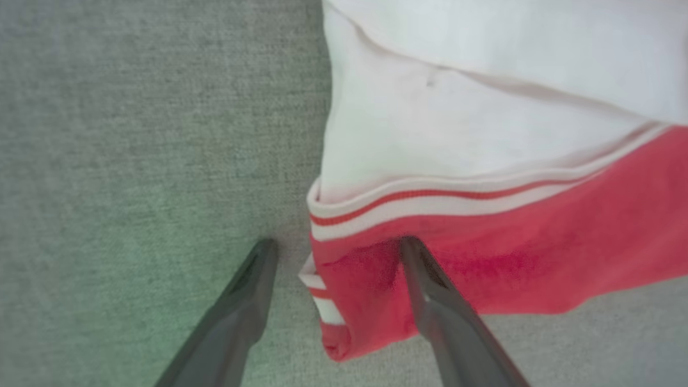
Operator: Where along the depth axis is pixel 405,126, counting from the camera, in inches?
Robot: 3.3 in
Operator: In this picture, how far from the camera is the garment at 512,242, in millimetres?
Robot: 106 mm
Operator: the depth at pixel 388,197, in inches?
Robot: 3.6 in
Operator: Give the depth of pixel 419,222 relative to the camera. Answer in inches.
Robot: 3.8 in
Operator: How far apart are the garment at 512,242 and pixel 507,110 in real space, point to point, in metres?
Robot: 0.045 m
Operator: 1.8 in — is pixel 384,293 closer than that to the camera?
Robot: No
